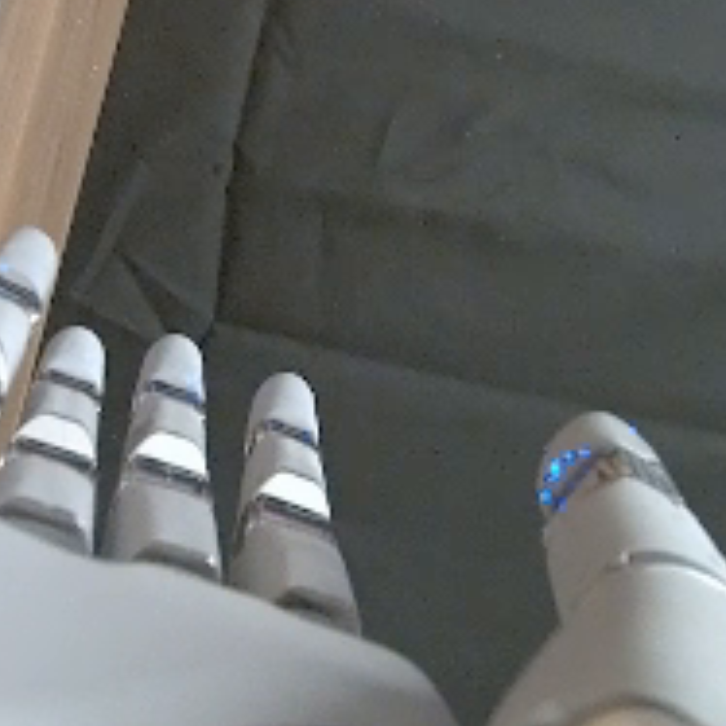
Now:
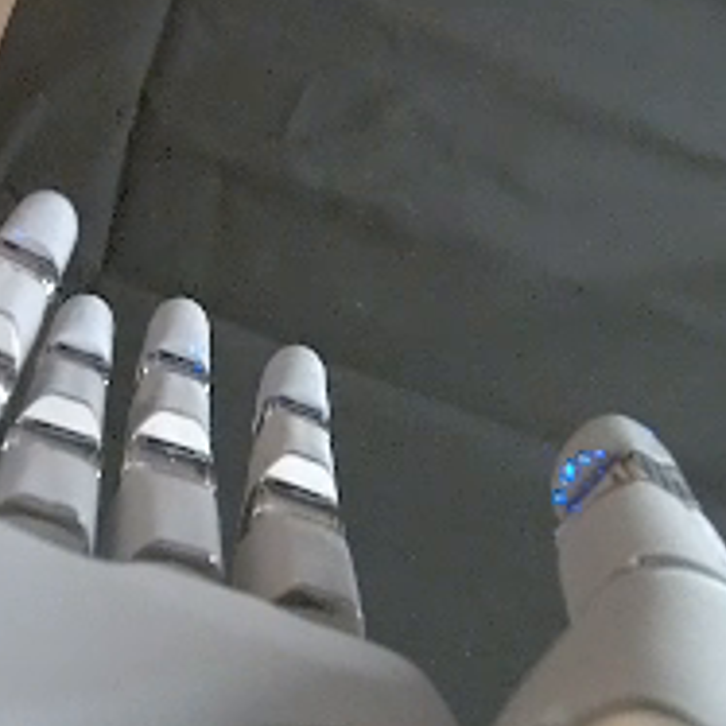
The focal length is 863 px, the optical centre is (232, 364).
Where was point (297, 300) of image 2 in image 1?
[396, 317]
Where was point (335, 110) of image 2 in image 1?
[425, 131]
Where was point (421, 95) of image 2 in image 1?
[508, 102]
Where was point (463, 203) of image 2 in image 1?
[563, 201]
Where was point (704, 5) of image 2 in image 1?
out of view
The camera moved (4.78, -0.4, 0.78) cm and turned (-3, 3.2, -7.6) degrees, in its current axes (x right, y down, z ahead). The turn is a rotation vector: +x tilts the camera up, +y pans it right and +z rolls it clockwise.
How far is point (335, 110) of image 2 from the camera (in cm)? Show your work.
Same point in image 1: (425, 131)
Lens distortion: small, but non-square pixels can throw off triangulation
Depth by eye ≈ 55.0 cm
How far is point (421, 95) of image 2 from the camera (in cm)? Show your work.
Same point in image 1: (508, 102)
Lens distortion: small, but non-square pixels can throw off triangulation
Depth by eye ≈ 55.2 cm
